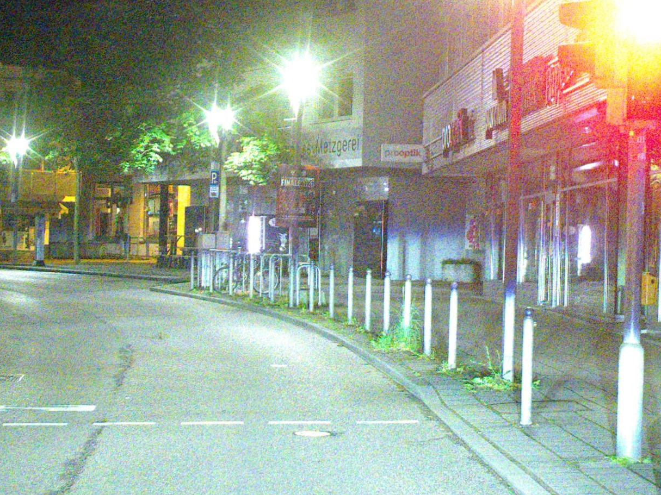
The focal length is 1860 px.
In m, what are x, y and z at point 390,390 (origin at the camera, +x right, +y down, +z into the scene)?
(0.58, 1.37, 17.86)

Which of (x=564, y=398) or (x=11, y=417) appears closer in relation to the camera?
(x=11, y=417)

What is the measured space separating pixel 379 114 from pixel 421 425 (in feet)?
128

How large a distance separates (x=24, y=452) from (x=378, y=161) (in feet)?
134

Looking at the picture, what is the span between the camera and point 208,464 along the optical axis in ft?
40.6

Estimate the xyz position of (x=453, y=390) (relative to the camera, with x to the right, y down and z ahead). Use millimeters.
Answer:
(1121, 1301, 17013)

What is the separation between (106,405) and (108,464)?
429cm

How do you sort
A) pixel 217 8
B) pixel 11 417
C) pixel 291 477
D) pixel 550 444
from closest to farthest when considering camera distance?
pixel 291 477 → pixel 550 444 → pixel 11 417 → pixel 217 8

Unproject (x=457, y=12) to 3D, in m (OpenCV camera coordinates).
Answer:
(3.01, -5.53, 44.26)

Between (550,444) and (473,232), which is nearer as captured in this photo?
(550,444)

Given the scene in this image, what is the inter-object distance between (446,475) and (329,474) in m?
0.74

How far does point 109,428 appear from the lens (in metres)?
14.7

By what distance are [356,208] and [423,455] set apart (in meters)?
44.3

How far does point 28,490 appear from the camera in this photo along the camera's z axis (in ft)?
36.4

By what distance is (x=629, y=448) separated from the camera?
12.9 metres

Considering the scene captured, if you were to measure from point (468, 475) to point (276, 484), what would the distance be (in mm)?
1270

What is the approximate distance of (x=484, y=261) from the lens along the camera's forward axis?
52.6 m

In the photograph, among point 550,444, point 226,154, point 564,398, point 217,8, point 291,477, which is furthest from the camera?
point 226,154

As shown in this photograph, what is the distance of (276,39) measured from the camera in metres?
55.0

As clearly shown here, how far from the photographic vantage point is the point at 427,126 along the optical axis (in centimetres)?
5415

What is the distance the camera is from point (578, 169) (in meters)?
34.7

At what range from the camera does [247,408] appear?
52.9 ft

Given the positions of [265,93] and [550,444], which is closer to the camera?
[550,444]
